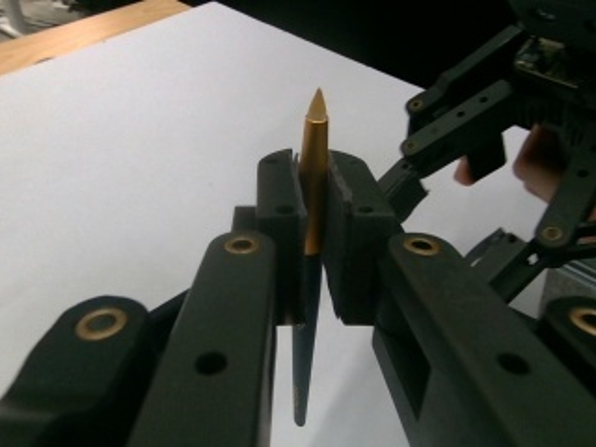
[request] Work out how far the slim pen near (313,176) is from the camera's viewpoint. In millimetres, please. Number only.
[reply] 105
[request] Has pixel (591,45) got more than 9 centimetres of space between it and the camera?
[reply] Yes.
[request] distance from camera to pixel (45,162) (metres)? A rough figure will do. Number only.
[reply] 0.31
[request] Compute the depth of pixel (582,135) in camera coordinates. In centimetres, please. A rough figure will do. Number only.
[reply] 15
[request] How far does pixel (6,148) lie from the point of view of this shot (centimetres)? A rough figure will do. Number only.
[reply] 31
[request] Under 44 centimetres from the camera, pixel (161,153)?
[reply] Yes.
